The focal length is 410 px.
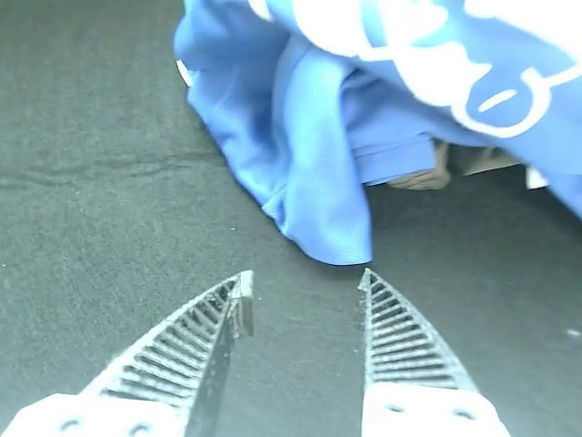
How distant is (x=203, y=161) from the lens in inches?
9.31

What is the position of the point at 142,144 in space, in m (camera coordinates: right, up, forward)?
(-0.082, 0.040, 0.247)

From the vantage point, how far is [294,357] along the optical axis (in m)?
0.204

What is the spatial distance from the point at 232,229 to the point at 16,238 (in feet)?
0.436

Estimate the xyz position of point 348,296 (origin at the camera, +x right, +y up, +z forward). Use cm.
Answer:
(3.4, -4.2, 20.6)

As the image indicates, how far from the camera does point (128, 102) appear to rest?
0.844 feet

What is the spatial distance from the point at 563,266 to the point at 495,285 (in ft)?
0.105

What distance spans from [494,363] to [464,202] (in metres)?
0.077

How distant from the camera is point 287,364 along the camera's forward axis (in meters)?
0.204

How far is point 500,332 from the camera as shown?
19.0 cm

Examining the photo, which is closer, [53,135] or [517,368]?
[517,368]

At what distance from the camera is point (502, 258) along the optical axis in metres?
0.199

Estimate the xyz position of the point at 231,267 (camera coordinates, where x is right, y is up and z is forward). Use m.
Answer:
(-0.026, -0.029, 0.219)

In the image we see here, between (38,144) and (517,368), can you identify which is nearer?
(517,368)

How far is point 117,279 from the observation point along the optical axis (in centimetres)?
22.8

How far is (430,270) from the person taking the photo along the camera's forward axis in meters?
0.203

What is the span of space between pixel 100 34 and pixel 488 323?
11.43 inches

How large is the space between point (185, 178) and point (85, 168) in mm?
64

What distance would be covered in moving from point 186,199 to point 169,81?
8.0 cm

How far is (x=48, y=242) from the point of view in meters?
0.242
